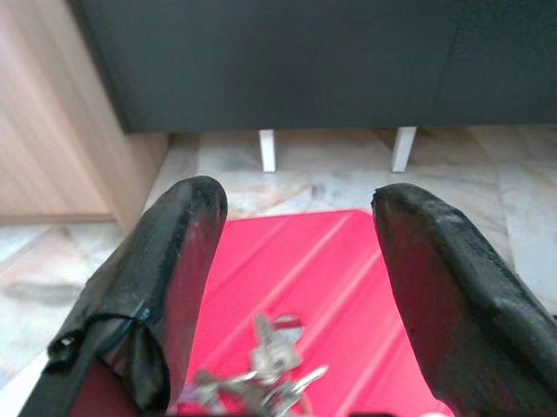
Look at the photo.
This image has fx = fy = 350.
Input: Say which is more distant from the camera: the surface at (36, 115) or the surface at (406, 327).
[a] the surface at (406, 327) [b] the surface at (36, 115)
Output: [b] the surface at (36, 115)
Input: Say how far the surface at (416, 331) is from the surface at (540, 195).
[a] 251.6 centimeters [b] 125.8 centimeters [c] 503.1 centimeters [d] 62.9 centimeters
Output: [b] 125.8 centimeters
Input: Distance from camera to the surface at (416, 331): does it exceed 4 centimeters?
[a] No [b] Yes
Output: [b] Yes
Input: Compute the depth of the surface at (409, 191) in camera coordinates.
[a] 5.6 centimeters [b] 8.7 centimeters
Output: [b] 8.7 centimeters
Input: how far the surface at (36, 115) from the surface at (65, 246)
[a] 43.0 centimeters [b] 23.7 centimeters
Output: [a] 43.0 centimeters
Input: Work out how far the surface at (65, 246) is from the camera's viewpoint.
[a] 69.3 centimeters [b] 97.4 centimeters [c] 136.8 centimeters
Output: [b] 97.4 centimeters
